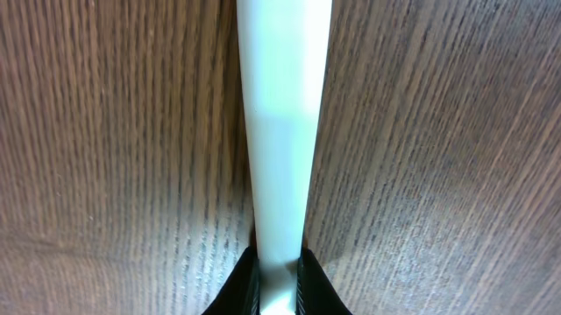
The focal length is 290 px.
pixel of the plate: no plate visible
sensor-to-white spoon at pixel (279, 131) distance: 7.4cm
